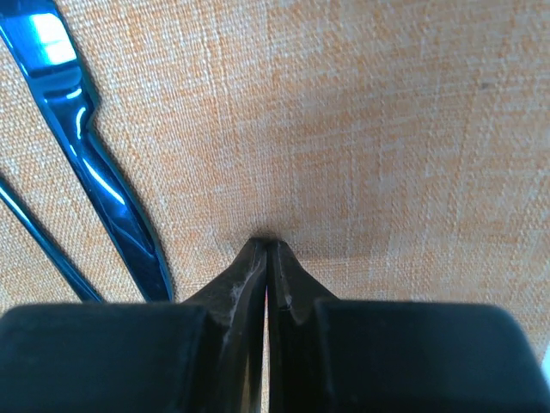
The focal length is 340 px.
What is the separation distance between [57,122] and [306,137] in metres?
0.088

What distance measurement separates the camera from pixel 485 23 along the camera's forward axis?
0.348ft

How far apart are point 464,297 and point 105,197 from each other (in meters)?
0.177

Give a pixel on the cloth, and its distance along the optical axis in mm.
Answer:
[361,129], 125 mm

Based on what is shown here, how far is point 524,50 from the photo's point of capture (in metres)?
0.111

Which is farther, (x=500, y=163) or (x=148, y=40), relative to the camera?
(x=500, y=163)

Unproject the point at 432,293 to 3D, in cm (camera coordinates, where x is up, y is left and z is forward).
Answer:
(-4.6, -8.1, 17.1)

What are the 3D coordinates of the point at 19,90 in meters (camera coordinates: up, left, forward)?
(0.038, 0.086, 0.113)

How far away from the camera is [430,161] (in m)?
0.132

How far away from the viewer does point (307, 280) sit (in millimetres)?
95

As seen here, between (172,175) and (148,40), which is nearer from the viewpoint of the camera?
(148,40)

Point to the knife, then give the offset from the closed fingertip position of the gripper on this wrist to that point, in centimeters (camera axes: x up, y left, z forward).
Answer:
[95,163], offset (3.3, 6.3, -2.6)

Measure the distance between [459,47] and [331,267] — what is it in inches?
4.00

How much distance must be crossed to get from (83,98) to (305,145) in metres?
0.079

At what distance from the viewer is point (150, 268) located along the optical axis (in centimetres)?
15.0

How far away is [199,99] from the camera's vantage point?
11.8 cm

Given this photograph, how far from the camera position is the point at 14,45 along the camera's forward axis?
10.3 cm

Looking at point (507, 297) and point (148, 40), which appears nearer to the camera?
point (148, 40)

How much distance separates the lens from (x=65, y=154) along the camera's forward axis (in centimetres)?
12.2
